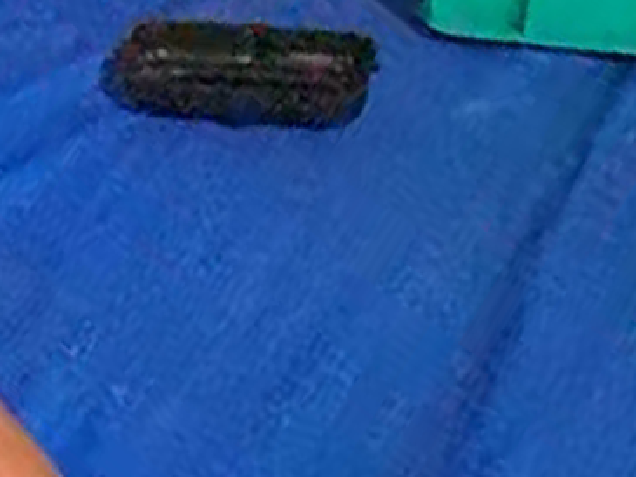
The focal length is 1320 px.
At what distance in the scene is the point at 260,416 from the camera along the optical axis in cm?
65.2

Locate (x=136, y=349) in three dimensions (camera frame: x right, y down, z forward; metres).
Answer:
(-0.091, 0.056, 0.663)

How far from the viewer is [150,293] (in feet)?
2.182

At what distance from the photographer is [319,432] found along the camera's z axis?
65.1 centimetres

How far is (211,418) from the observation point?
65.6 centimetres

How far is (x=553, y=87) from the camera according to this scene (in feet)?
2.088

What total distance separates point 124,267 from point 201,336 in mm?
53

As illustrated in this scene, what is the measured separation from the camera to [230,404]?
0.655m

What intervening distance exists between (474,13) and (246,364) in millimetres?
206

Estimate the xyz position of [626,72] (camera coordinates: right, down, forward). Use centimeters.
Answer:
(14.3, -7.8, 63.0)

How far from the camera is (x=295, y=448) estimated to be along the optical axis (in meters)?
0.652

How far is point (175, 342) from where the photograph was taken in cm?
66.4

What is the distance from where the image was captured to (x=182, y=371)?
2.184 ft

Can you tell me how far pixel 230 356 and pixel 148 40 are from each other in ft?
0.533

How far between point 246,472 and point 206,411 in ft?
0.116

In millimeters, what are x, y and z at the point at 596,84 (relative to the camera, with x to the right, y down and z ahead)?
(130, -72, 630)
